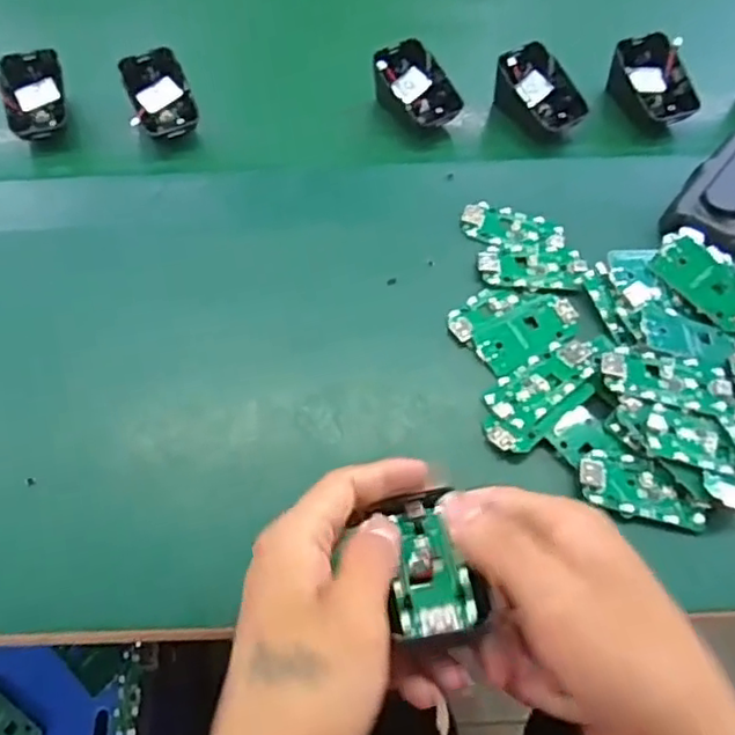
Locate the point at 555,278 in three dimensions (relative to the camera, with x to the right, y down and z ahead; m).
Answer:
(0.113, -0.055, 0.438)

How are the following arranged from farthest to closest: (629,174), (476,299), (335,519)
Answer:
(629,174), (476,299), (335,519)

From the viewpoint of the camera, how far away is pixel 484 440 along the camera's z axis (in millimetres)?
392

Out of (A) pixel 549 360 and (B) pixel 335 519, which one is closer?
(B) pixel 335 519

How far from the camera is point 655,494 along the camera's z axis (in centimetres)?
37.7

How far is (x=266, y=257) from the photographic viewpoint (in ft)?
1.492

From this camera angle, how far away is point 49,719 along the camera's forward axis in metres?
0.510

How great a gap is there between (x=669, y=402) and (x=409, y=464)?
0.515ft

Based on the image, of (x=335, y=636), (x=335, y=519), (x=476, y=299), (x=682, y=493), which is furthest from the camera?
(x=476, y=299)

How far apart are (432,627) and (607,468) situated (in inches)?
6.24

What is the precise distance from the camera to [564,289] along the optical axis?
0.433 m

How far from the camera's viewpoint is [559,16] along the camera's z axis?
78.5cm

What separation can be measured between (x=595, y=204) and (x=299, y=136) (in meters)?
0.216

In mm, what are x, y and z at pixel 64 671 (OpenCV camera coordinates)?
(-225, 224, 521)

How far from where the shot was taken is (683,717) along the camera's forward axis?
0.245 m

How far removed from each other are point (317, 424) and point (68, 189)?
255 mm

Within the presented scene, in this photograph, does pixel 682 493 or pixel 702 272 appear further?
pixel 702 272

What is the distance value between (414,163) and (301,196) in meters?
0.083

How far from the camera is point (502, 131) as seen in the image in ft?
1.719

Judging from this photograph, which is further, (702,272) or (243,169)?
(243,169)

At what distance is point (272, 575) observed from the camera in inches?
10.46

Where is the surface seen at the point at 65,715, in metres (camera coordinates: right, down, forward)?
(-0.219, 0.251, 0.512)

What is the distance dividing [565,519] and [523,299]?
17.5 centimetres
